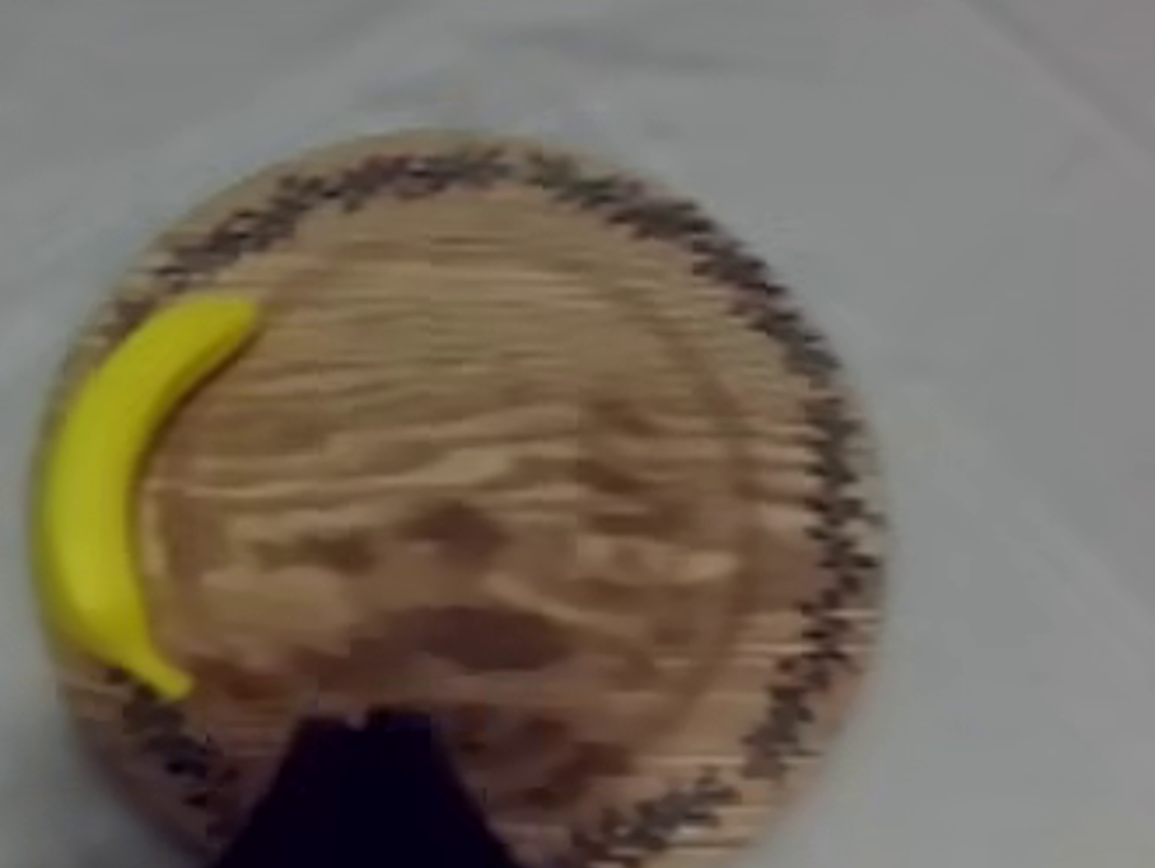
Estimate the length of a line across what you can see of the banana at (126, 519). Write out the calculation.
Real size ≈ 12.4 cm
Endpoints: (102, 658), (165, 310)
Apparent size = √((165 − 102)² + (658 − 310)²) = 354 px
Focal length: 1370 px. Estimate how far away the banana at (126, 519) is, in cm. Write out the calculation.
Depth = focal length × real size ÷ apparent size = 1370 × 12.4 ÷ 354 = 48.0 cm
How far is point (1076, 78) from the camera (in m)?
0.57
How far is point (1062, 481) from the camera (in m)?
0.50
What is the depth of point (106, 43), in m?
0.55
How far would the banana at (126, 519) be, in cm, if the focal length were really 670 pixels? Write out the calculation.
Depth = focal length × real size ÷ apparent size = 670 × 12.4 ÷ 354 = 23.5 cm
